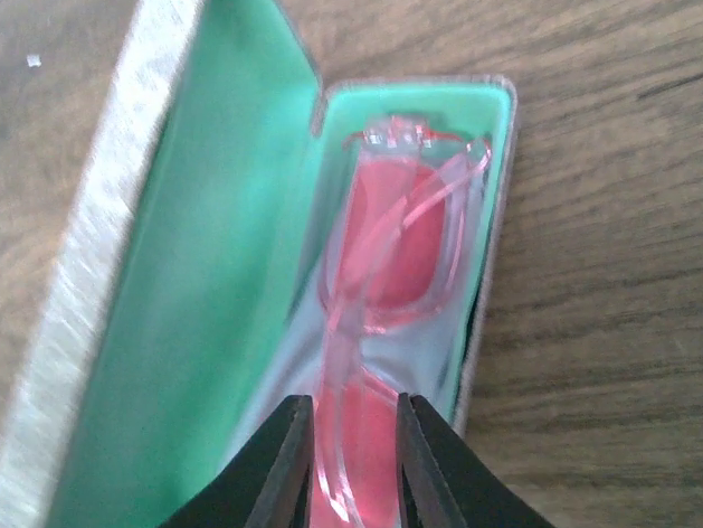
depth from camera for the sunglasses at [395, 254]
I need it in cm.
12.3

Does the open case at [115, 254] appear closer to the camera than the pale cloth at [428, 357] in this picture? Return a boolean.
True

Tell me the distance from the viewpoint to pixel [476, 170]. I need it in cm.
12.1

Which is the more distant of pixel [580, 216] and pixel [123, 247]?
pixel [580, 216]

